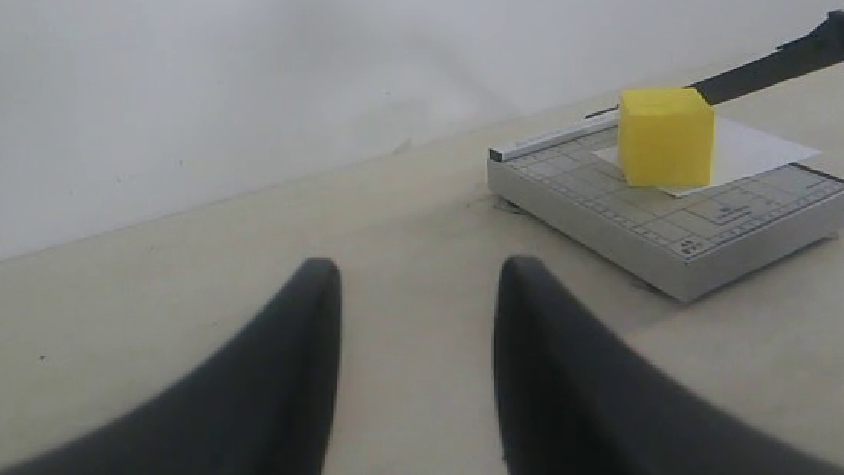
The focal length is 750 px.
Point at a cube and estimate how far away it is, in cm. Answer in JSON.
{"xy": [664, 122], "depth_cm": 56.8}
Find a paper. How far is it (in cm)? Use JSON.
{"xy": [745, 150], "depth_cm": 63.5}
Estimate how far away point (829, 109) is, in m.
0.794
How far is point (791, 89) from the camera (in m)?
0.859
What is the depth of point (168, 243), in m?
0.645
